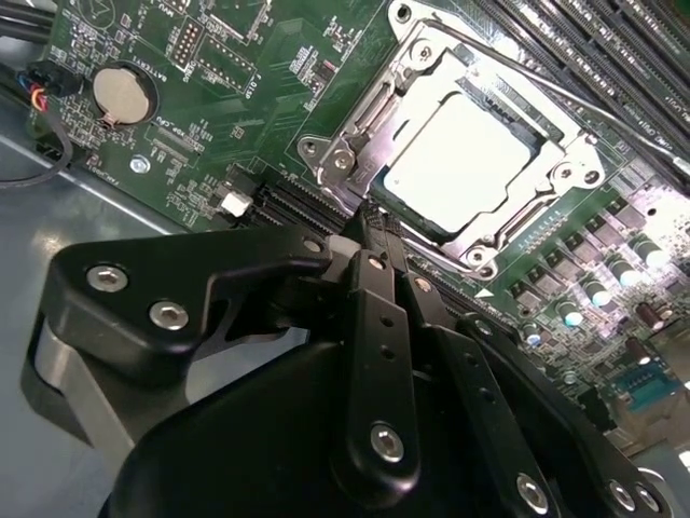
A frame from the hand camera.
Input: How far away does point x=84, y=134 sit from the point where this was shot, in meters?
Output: About 0.167 meters from the camera.
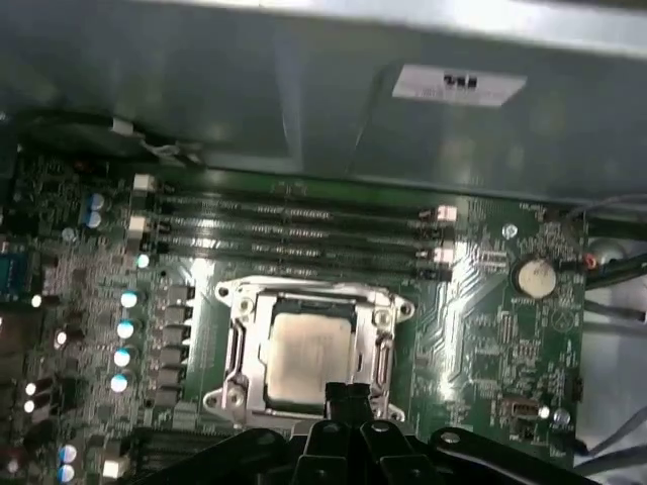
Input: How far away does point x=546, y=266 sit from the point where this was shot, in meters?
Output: About 0.206 meters from the camera.
